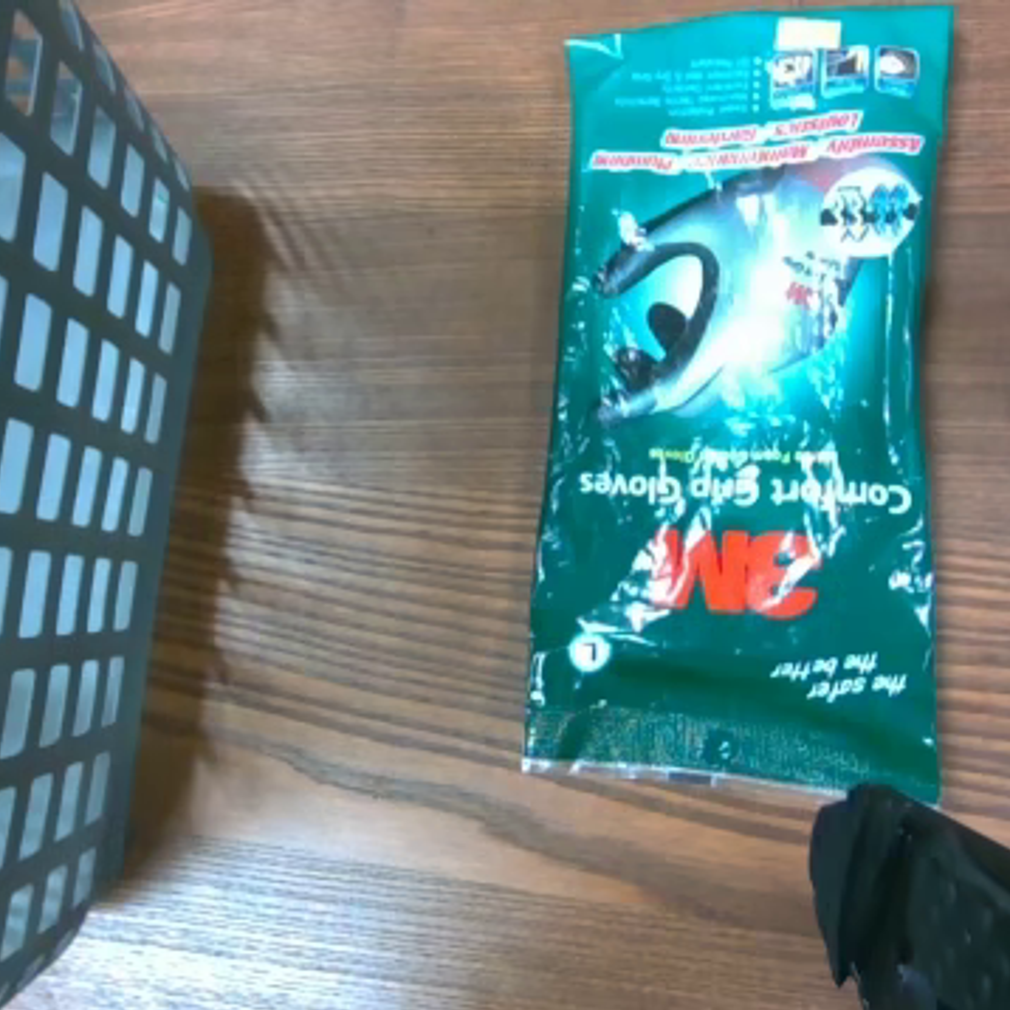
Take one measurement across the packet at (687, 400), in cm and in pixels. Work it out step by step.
Actual span ≈ 12.6 cm
Edges: (556, 399), (917, 404)
Span in the image = √((917 - 556)² + (404 - 399)²) = 361 px
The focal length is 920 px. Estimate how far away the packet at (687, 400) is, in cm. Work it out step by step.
Distance = focal length · actual span / span in the image = 920 · 12.6 / 361 = 32.1 cm
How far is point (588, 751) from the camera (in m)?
0.336
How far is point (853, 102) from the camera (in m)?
0.335
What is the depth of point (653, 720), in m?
0.333
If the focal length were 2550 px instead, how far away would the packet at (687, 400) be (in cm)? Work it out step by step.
Distance = focal length · actual span / span in the image = 2550 · 12.6 / 361 = 89.0 cm
